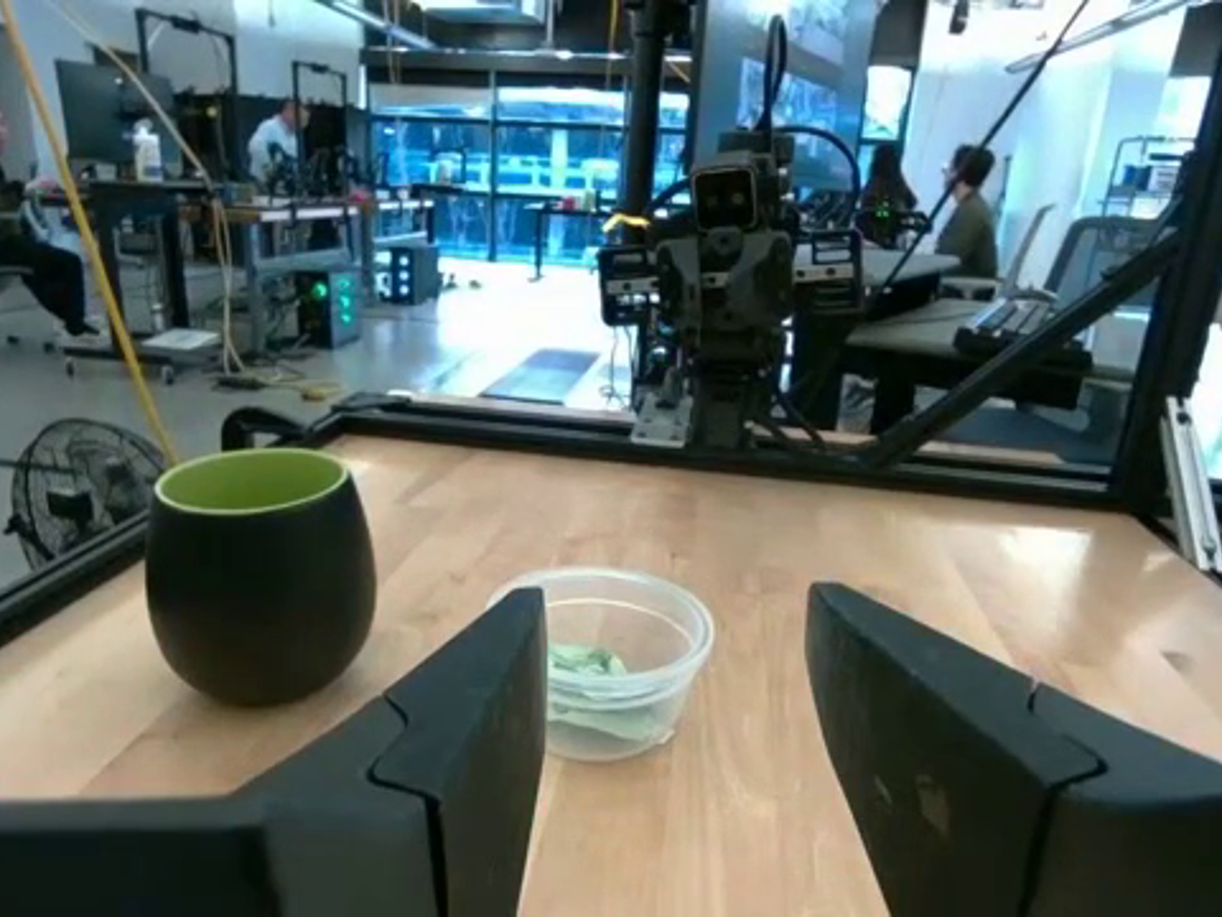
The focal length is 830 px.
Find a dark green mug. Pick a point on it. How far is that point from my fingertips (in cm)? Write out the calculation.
Where the fingertips would meet: pixel (671, 610), depth ≈ 11.0 cm
Dark green mug: pixel (263, 584), depth ≈ 35.6 cm
Forward = object depth − fingertip depth = 35.6 − 11.0 = 24.6 cm
Right of the fingertips ≈ -15.4 cm
Down from the fingertips ≈ 3.2 cm
Distance = √(forward² + right² + down²) = √(24.6² + (-15.4)² + 3.2²) = 29.2 cm
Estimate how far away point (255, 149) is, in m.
4.697
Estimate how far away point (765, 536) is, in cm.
63.5
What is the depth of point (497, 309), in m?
5.558
